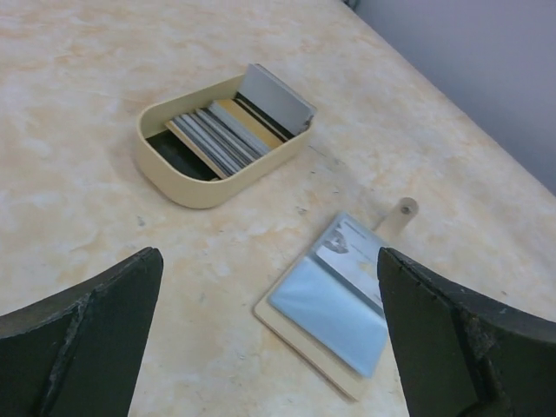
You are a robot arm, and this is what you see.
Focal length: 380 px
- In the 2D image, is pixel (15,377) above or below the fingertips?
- Below
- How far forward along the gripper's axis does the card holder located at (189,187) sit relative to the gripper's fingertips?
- Around 0.128 m
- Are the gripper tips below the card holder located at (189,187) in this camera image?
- Yes
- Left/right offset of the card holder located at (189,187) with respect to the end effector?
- 0.064 m left
